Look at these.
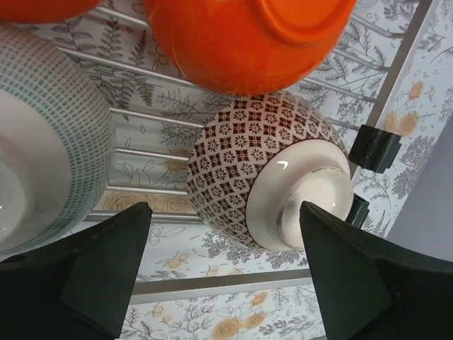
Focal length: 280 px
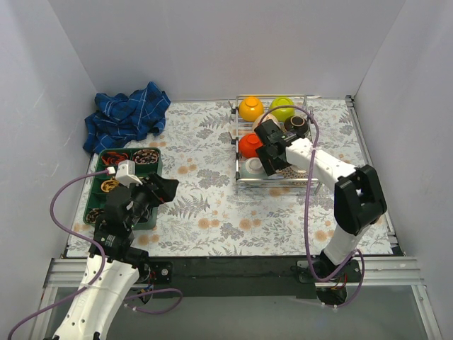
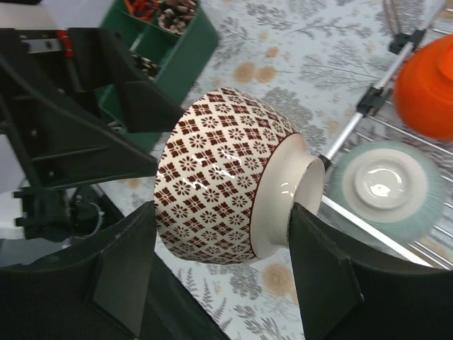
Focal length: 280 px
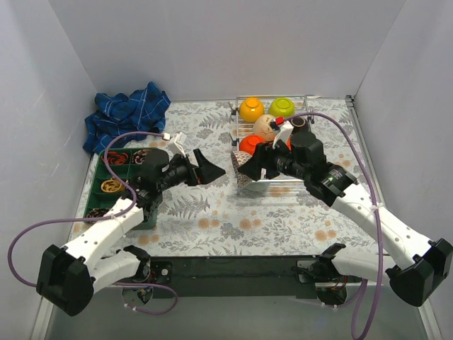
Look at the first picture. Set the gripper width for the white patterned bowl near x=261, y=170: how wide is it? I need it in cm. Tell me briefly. Maybe 8.7 cm.
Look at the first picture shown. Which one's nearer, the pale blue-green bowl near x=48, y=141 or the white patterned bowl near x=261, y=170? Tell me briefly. The pale blue-green bowl is the nearer one.
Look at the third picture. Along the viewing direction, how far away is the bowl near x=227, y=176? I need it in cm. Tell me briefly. 12.9 cm, roughly.
